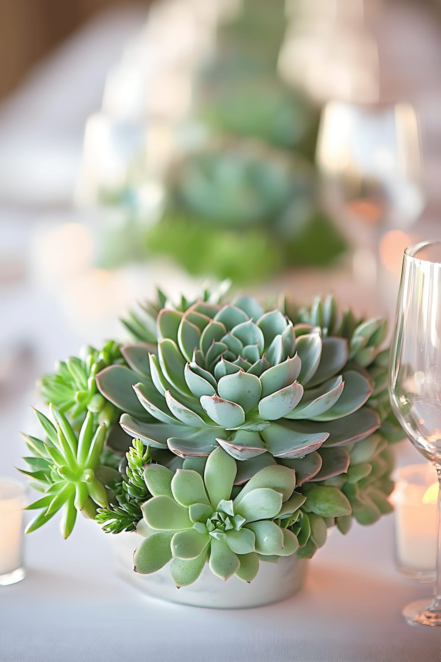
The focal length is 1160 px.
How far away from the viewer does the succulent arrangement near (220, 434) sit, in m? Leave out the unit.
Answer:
0.693
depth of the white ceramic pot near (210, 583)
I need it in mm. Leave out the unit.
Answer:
716
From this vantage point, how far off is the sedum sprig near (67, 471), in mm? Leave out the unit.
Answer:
688
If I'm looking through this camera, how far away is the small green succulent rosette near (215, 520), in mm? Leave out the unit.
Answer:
664
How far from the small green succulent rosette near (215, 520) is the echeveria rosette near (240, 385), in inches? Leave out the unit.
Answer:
3.1
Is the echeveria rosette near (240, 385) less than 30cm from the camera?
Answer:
nope
